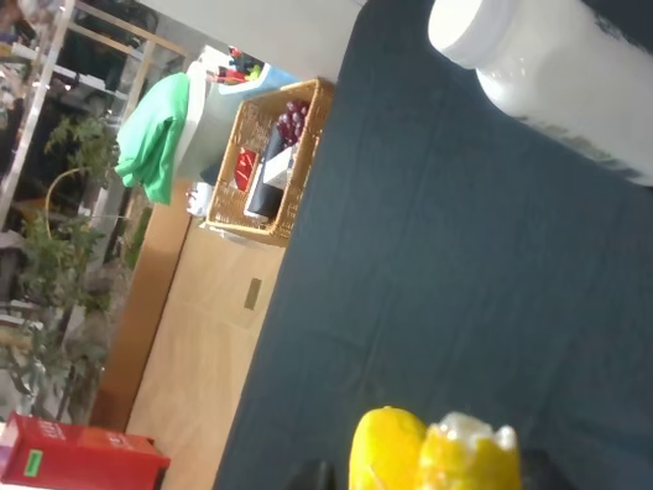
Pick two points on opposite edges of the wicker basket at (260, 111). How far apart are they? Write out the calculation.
Actual size ≈ 26.1 cm
Edge pixels: (245, 235), (291, 85)
Apparent size = √((291 - 245)² + (235 - 85)²) = 157 px
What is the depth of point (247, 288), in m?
2.384
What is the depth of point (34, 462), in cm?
240.3
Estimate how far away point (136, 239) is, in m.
3.078
